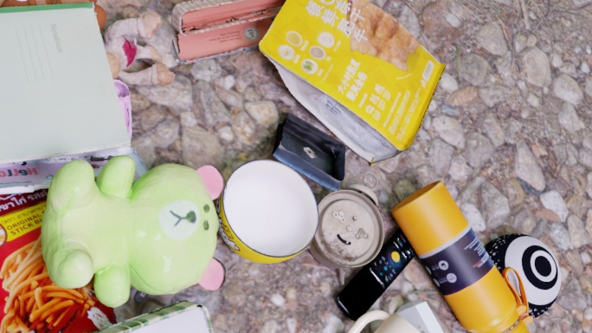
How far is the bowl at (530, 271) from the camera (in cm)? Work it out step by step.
Edges: (498, 236), (548, 309)
Real size across the line of sight ≈ 11.8 cm
Size in the image = sqrt((548 - 498)^2 + (309 - 236)^2) = 88 px
Focal length ≈ 790 px
Distance from the camera = focal length * real size / size in the image = 790 * 11.8 / 88 = 105.9 cm
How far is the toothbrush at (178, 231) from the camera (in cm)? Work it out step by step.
Edges: (191, 202), (163, 295)
Real size across the line of sight ≈ 10.8 cm
Size in the image = sqrt((191 - 163)^2 + (295 - 202)^2) = 97 px
Distance from the camera = focal length * real size / size in the image = 790 * 10.8 / 97 = 88.0 cm
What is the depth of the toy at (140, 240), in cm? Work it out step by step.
Edges: (40, 230), (218, 230)
Real size across the line of sight ≈ 17.4 cm
Size in the image = 218 - 40 = 178 px
Distance from the camera = focal length * real size / size in the image = 790 * 17.4 / 178 = 77.2 cm
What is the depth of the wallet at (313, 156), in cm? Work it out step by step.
Edges: (276, 133), (344, 173)
Real size across the line of sight ≈ 9.6 cm
Size in the image = sqrt((344 - 276)^2 + (173 - 133)^2) = 79 px
Distance from the camera = focal length * real size / size in the image = 790 * 9.6 / 79 = 96.0 cm
